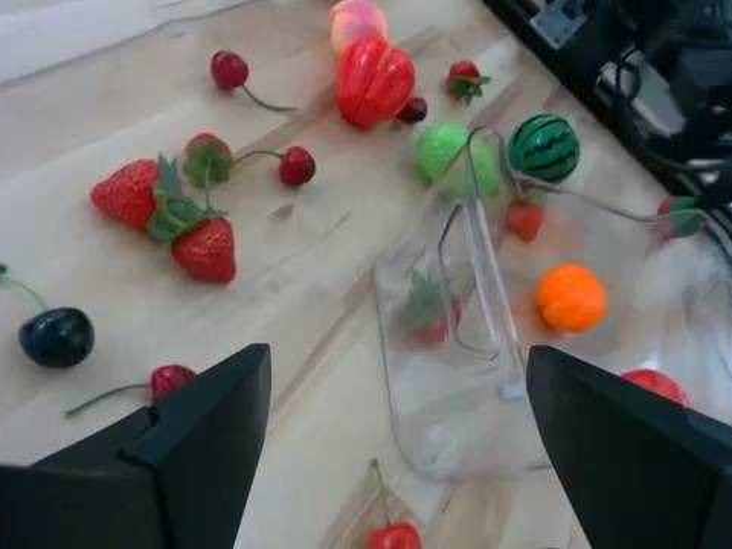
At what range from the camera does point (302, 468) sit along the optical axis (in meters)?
0.234

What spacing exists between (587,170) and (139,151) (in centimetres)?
46.5

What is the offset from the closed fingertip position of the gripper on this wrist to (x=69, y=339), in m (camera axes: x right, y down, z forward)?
(-0.126, 0.005, 0.082)

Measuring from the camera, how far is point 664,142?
620 millimetres

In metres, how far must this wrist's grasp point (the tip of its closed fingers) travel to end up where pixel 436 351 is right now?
0.207

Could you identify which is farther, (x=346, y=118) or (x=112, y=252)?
(x=346, y=118)

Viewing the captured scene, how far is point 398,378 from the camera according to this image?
0.287 meters

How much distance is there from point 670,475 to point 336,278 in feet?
0.791

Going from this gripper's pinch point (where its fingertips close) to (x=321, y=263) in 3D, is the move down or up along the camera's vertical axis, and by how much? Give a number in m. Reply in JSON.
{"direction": "up", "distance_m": 0.027}

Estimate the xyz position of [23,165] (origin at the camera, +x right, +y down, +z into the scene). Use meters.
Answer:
(-0.165, -0.053, 0.233)

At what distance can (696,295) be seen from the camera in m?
0.540

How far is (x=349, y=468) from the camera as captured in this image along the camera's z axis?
246 mm

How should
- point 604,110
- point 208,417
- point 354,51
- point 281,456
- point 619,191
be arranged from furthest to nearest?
point 604,110, point 619,191, point 354,51, point 281,456, point 208,417

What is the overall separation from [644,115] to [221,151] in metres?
0.610

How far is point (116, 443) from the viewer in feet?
0.206

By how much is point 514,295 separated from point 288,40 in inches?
10.34

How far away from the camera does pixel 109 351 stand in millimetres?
214

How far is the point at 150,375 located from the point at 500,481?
20.4cm

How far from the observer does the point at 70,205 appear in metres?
0.236

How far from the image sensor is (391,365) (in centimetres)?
28.8

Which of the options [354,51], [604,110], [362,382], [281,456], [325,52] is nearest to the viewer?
[281,456]

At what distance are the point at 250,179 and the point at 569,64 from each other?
49.8cm

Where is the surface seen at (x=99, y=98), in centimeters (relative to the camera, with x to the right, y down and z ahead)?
(-14.9, -9.9, 27.3)

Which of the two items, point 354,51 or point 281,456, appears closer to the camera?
point 281,456

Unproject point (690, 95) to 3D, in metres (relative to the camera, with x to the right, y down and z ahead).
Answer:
(0.261, -0.144, 0.401)

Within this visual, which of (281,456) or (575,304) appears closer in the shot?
(281,456)

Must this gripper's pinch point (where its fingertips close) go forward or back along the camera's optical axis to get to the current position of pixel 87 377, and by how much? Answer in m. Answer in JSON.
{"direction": "forward", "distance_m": 0.096}
